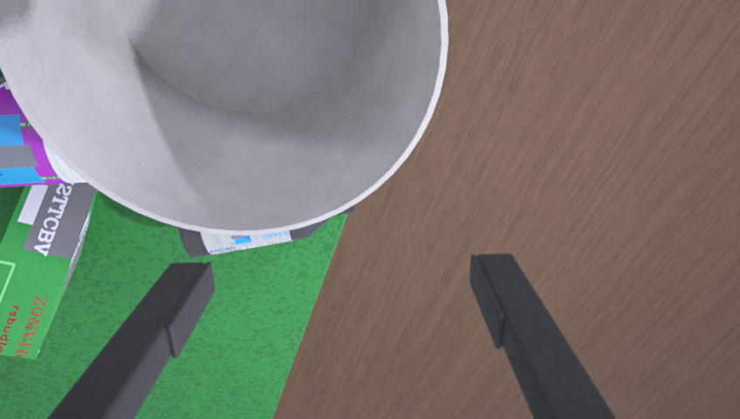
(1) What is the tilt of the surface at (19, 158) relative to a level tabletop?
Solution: 0 degrees
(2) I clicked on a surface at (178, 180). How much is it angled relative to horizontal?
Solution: 88 degrees
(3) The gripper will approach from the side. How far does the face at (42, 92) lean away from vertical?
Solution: 1 degree
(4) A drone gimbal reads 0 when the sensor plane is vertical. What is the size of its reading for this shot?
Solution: 52 degrees
